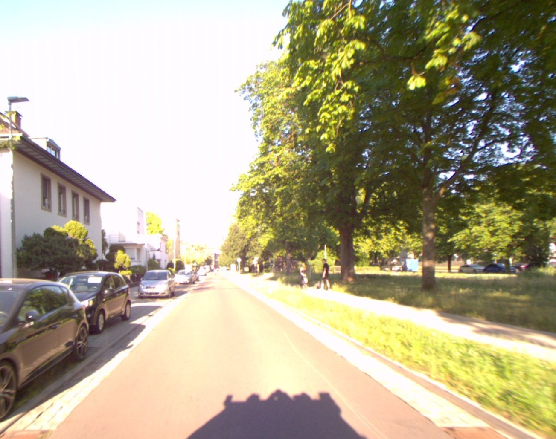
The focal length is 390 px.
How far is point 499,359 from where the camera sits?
7.61 m

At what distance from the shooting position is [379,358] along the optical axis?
7187 mm

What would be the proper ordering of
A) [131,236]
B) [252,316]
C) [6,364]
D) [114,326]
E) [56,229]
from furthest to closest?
[131,236] > [56,229] > [252,316] > [114,326] > [6,364]

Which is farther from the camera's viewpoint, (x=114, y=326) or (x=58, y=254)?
(x=58, y=254)

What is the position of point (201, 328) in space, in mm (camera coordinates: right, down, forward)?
(-2119, 2934, 10002)

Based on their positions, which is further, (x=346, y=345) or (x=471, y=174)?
(x=471, y=174)

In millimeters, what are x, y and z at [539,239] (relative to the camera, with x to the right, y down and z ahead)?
(27508, 2708, 47992)

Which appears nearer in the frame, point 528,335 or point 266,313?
point 528,335

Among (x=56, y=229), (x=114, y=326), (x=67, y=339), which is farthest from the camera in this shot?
(x=56, y=229)

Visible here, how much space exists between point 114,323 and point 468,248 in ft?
154

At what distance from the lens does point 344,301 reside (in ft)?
65.0

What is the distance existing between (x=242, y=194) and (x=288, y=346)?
49.6 feet

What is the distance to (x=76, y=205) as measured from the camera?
26050mm

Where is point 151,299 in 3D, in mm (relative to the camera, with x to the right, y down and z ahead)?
(-6929, 4267, 19695)

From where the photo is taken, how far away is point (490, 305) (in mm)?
14546

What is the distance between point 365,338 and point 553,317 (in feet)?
18.1

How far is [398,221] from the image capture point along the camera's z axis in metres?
26.5

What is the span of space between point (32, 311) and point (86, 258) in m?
14.3

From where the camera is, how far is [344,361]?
7.85 meters

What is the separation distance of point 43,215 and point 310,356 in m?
18.8

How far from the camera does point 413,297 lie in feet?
59.4

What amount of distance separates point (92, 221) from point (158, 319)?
66.8ft

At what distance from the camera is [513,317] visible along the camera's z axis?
38.5ft
